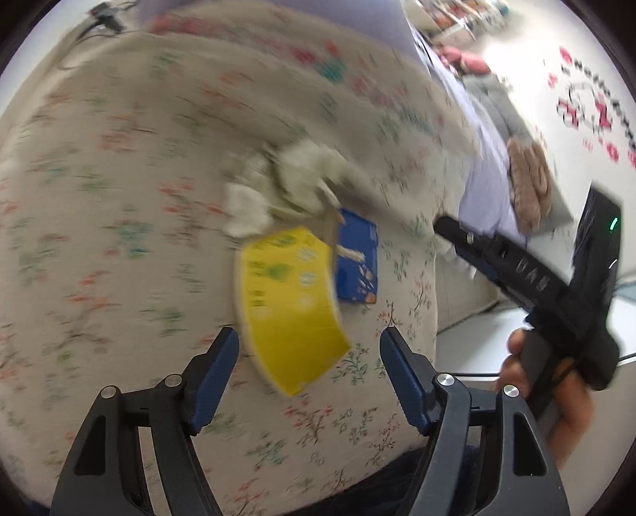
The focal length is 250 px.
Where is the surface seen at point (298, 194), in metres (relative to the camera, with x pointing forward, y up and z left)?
(0.201, 0.062, 0.011)

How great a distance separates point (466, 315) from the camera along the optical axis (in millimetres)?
1068

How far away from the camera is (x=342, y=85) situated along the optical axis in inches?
6.02

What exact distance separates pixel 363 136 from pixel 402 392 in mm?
202

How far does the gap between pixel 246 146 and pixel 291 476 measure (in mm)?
332

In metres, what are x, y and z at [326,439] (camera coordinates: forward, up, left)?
(0.216, -0.186, -0.017)

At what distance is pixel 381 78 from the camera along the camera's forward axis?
0.496 ft

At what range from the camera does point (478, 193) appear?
456 mm

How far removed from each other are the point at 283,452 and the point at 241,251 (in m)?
0.197

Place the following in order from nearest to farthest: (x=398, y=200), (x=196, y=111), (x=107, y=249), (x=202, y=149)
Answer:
(x=107, y=249) < (x=196, y=111) < (x=202, y=149) < (x=398, y=200)

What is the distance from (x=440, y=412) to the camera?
58 millimetres

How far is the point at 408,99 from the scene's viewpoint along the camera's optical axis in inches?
6.81

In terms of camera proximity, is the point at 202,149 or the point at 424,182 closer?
the point at 202,149

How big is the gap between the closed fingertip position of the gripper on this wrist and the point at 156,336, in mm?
117

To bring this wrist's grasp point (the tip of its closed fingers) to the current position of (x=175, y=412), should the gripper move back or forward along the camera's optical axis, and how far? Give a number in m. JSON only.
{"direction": "back", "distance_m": 0.075}

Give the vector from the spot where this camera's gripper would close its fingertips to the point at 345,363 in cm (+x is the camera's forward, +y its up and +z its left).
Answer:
(11.9, -6.9, -3.8)

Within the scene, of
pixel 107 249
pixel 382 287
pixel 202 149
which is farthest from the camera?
pixel 382 287

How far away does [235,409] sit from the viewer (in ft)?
0.565

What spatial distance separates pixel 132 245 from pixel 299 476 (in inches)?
10.69

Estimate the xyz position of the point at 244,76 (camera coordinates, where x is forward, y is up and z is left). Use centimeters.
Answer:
(13.7, 14.4, 5.0)

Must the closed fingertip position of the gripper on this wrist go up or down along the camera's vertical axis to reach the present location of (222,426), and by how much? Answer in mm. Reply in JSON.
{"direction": "down", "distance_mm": 98}

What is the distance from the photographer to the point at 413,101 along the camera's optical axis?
0.176 meters

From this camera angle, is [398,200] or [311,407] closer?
[311,407]

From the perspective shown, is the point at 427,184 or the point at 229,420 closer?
the point at 229,420

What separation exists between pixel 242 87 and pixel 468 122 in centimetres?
28.2

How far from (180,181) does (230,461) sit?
0.818 feet

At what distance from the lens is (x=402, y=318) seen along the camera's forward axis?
0.321 meters
